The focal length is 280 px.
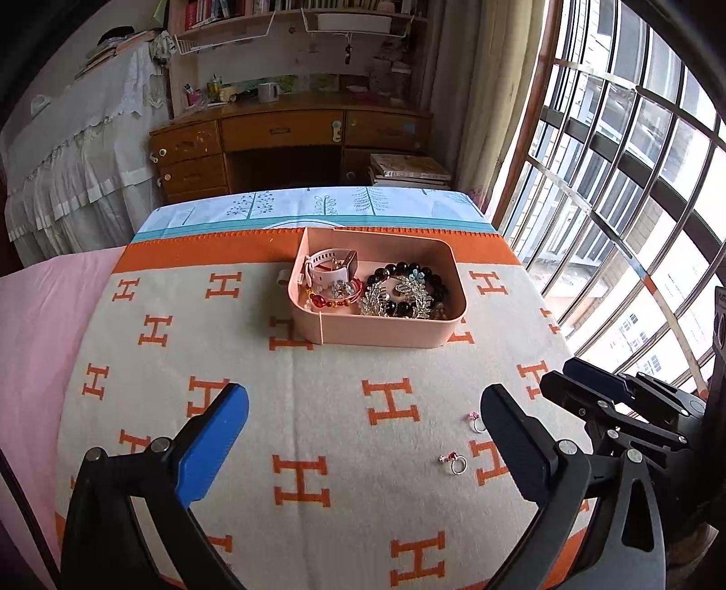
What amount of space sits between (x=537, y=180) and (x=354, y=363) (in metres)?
0.953

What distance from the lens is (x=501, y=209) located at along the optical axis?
915 millimetres

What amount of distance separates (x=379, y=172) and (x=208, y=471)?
3.016 feet

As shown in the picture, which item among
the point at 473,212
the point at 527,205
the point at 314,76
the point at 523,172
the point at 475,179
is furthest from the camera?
the point at 314,76

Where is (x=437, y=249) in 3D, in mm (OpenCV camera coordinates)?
(95, -73, 333)

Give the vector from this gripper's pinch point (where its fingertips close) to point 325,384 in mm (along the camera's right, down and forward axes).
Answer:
(-33, 36, 119)

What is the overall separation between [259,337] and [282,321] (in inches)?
1.24

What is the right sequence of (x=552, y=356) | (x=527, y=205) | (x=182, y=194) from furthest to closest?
(x=182, y=194) → (x=527, y=205) → (x=552, y=356)

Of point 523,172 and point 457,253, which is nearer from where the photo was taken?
point 457,253

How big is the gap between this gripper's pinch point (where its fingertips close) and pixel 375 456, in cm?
12.0

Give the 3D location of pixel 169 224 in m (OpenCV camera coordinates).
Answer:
(-0.347, -0.150, 0.401)

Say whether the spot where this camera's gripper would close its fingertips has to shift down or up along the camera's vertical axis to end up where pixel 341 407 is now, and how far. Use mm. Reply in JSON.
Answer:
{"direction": "down", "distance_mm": 54}

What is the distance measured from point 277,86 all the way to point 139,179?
72.6cm

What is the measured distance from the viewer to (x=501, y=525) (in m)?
0.166

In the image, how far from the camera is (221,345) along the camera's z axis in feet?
0.871

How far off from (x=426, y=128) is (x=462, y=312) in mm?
994

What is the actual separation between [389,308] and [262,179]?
1266 mm

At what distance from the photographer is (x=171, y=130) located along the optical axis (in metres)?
0.764

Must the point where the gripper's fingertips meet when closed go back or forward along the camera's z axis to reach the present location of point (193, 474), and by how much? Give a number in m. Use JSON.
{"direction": "back", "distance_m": 0.070}

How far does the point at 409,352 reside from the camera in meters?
0.278

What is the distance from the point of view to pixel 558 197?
997 mm

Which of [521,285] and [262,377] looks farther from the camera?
[521,285]

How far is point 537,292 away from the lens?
351 mm

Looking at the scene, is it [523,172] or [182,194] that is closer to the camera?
[523,172]

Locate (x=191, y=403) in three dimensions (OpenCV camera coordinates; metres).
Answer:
(-0.163, 0.092, 0.221)

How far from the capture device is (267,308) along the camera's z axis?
300 mm

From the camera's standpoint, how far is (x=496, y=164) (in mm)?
610
